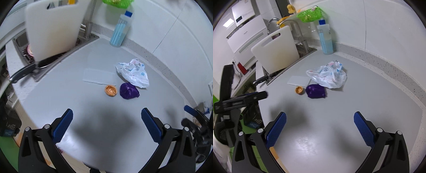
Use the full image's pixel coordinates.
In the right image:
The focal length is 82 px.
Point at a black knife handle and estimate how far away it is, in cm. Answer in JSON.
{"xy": [261, 80], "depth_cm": 40.9}
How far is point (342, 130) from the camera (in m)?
0.21
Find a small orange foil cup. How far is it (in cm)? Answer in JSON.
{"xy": [299, 90], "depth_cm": 31.5}
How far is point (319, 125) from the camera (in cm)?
23.1
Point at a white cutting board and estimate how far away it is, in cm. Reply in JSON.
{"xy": [277, 52], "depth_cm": 38.6}
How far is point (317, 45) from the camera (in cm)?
55.2
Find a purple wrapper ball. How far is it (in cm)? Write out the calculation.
Pixel: (316, 91)
Edges: (305, 91), (325, 90)
Size in the image = √((325 - 305)² + (91 - 90)²) = 20 px
Real size ≈ 7.0 cm
Distance from the camera = focal length · real size / size in the image = 82 · 7.0 / 20 = 28.7 cm
